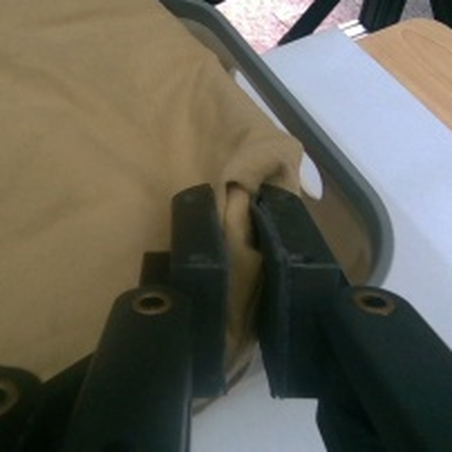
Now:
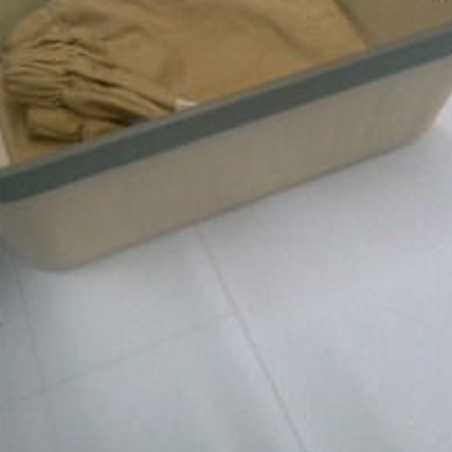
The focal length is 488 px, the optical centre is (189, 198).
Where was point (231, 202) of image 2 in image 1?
out of view
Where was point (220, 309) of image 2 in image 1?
out of view
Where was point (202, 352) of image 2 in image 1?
out of view
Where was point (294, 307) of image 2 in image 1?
out of view
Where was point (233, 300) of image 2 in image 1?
out of view
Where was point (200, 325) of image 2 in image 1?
out of view
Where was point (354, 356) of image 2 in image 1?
out of view
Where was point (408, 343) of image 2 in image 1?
out of view
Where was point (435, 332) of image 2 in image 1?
out of view
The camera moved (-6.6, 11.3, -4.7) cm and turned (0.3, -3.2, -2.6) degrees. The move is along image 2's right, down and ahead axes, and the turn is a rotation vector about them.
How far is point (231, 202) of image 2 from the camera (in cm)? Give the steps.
In image 1: out of view, so can't triangulate
Estimated depth ≈ 24.6 cm
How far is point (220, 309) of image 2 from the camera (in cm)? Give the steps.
In image 1: out of view, so can't triangulate
Estimated depth ≈ 22.6 cm
